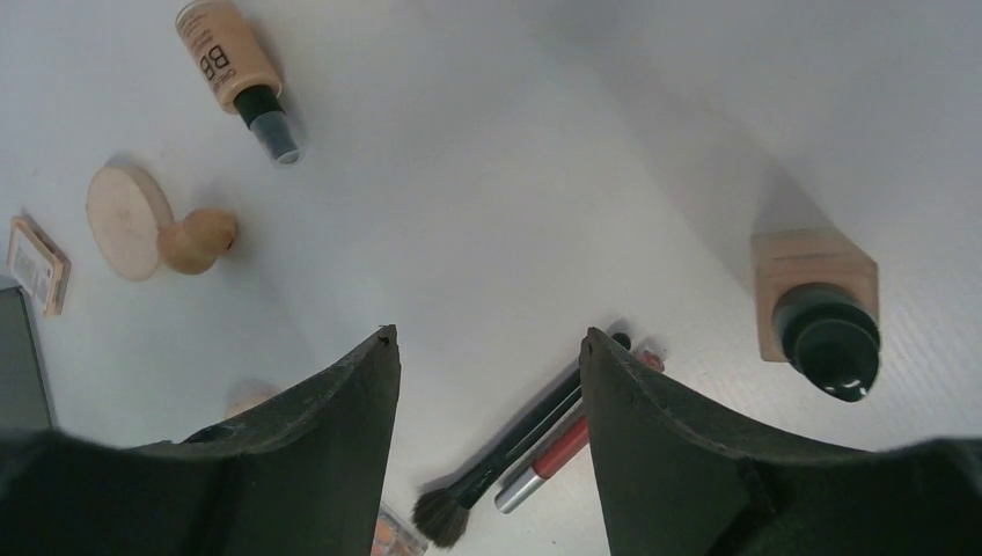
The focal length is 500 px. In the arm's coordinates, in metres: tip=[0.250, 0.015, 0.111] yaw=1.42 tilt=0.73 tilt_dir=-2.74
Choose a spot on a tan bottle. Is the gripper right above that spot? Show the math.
Tan bottle: pixel (213, 28)
Where the gripper would land: (584, 256)
Offset right in the image ≈ -0.203 m
Offset up in the image ≈ 0.112 m
Image right, in the arm's axes = (cos(yaw), sin(yaw)) = (cos(1.42), sin(1.42)) = (0.150, 0.989)
Image up, in the arm's axes = (-sin(yaw), cos(yaw)) = (-0.989, 0.150)
Move = offset right * image right + offset up * image up = -0.203 * (0.150, 0.989) + 0.112 * (-0.989, 0.150) = (-0.141, -0.184) m
Goal = tip + move = (0.250, 0.015) + (-0.141, -0.184) = (0.109, -0.169) m
Length of the move = sqrt((-0.141)^2 + (-0.184)^2) = 0.232 m
Lined up (within 0.02 m)? 0.232 >= 0.02, so no
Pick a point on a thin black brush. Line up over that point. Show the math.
Thin black brush: pixel (441, 512)
Where the gripper would land: (584, 256)
Offset right in the image ≈ -0.076 m
Offset up in the image ≈ -0.167 m
Image right, in the arm's axes = (cos(yaw), sin(yaw)) = (cos(1.42), sin(1.42)) = (0.150, 0.989)
Image up, in the arm's axes = (-sin(yaw), cos(yaw)) = (-0.989, 0.150)
Move = offset right * image right + offset up * image up = -0.076 * (0.150, 0.989) + (-0.167) * (-0.989, 0.150) = (0.154, -0.100) m
Goal = tip + move = (0.250, 0.015) + (0.154, -0.100) = (0.404, -0.085) m
Length of the move = sqrt(0.154^2 + (-0.100)^2) = 0.184 m
Lined up before the move (within 0.02 m)? 0.184 >= 0.02, so no
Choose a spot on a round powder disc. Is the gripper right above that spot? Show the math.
Round powder disc: pixel (127, 209)
Where the gripper would land: (584, 256)
Offset right in the image ≈ -0.348 m
Offset up in the image ≈ 0.002 m
Image right, in the arm's axes = (cos(yaw), sin(yaw)) = (cos(1.42), sin(1.42)) = (0.150, 0.989)
Image up, in the arm's axes = (-sin(yaw), cos(yaw)) = (-0.989, 0.150)
Move = offset right * image right + offset up * image up = -0.348 * (0.150, 0.989) + 0.002 * (-0.989, 0.150) = (-0.054, -0.344) m
Goal = tip + move = (0.250, 0.015) + (-0.054, -0.344) = (0.196, -0.329) m
Length of the move = sqrt((-0.054)^2 + (-0.344)^2) = 0.348 m
Lined up (within 0.02 m)? 0.348 >= 0.02, so no
